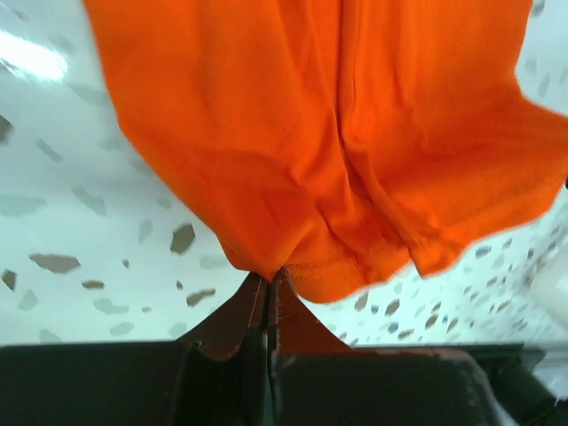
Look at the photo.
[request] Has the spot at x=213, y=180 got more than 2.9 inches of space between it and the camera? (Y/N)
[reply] Y
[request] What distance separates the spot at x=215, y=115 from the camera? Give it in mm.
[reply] 156 millimeters
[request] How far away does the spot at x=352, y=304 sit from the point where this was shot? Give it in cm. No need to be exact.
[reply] 28 centimeters
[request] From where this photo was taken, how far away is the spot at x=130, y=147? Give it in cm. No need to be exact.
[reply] 15 centimeters
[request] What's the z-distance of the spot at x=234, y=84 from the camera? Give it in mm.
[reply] 153 millimeters
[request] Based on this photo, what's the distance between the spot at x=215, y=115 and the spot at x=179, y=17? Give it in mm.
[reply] 40 millimeters
